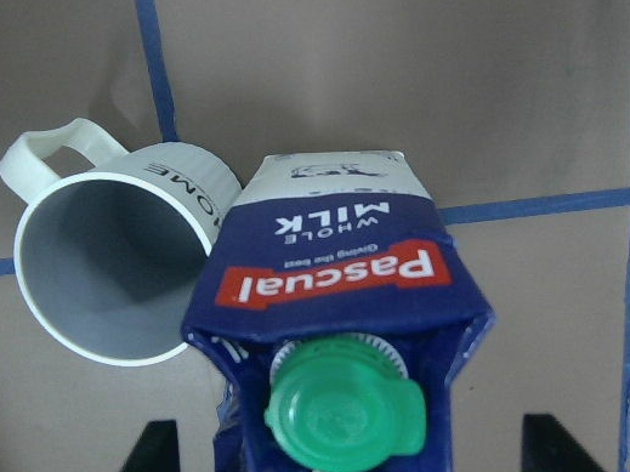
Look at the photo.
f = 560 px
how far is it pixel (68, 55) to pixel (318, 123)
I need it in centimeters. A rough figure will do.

Estimated: 14 centimeters.

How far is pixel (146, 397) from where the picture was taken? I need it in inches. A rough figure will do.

It's roughly 14 inches from the lens.

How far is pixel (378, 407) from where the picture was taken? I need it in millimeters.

123 millimeters or so.

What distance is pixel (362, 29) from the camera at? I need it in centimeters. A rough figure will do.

The camera is 28 centimeters from pixel (362, 29).

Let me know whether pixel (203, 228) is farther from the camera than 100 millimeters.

yes

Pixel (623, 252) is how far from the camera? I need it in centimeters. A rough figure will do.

31 centimeters from the camera.

